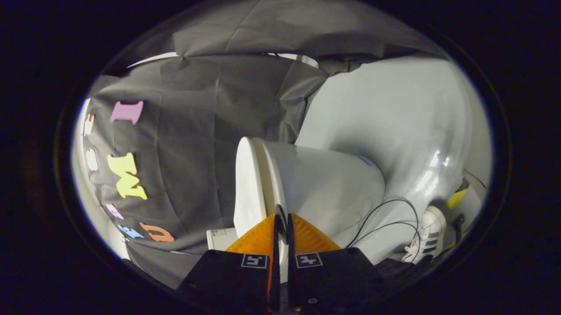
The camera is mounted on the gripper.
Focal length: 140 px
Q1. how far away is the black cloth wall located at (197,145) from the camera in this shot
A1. ~818 mm.

